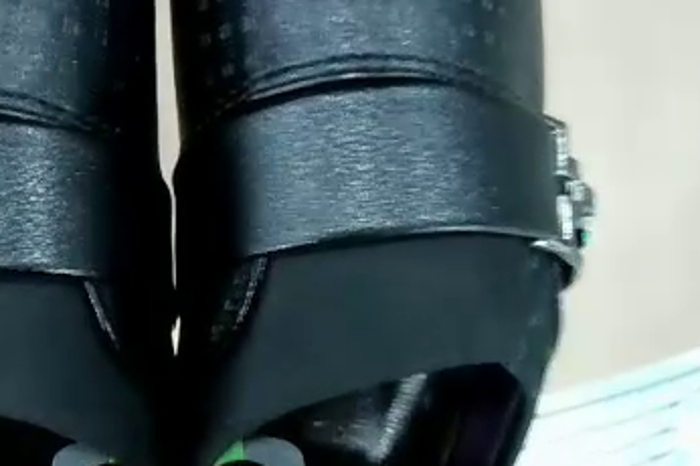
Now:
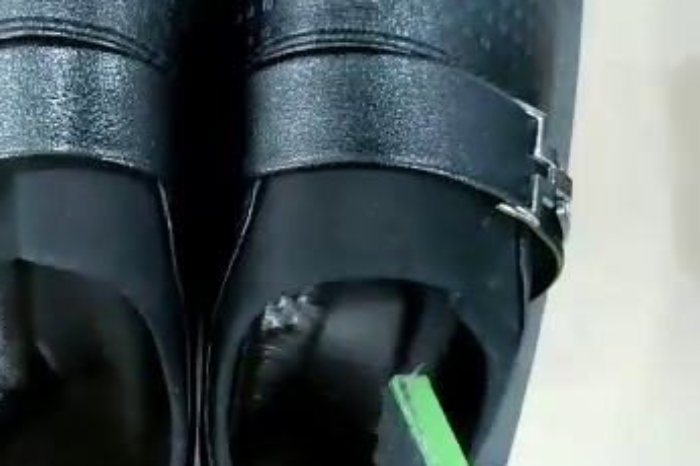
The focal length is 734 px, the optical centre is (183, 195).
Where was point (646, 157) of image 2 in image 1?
out of view
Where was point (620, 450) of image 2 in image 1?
out of view
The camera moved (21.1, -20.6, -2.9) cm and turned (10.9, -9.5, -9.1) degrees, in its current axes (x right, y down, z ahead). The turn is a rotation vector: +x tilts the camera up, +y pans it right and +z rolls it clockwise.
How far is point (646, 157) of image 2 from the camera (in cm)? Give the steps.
Match in image 1: out of view, so can't triangulate
Estimated depth ≈ 29.1 cm
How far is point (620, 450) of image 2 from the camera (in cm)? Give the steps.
Match in image 1: out of view, so can't triangulate
Estimated depth ≈ 29.8 cm
